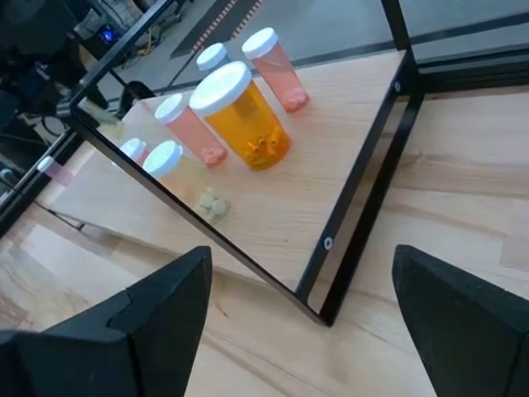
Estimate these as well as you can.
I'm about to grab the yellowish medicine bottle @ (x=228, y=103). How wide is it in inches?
1.5 in
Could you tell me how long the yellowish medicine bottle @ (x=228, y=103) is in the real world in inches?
2.9 in
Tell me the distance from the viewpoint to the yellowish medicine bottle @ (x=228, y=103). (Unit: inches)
8.6 in
